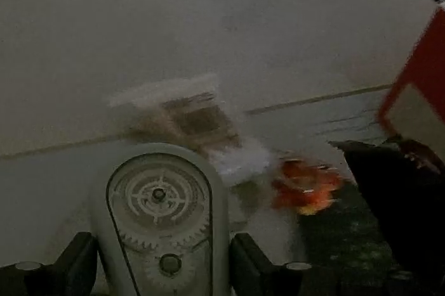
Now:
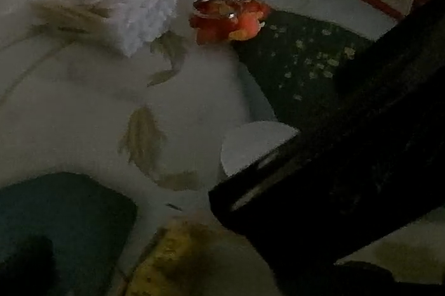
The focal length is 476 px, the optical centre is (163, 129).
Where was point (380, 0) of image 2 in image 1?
hidden
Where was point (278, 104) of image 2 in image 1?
hidden
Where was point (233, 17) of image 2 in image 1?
[310, 192]
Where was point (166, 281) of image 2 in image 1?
out of view
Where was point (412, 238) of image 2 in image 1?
out of view
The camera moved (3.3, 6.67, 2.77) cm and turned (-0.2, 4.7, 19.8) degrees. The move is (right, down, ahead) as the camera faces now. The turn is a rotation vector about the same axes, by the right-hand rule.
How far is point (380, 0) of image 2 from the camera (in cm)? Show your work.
Match in image 1: hidden, so can't triangulate
Depth ≈ 27.8 cm
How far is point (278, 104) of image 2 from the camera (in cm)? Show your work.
Match in image 1: hidden, so can't triangulate
Depth ≈ 21.8 cm
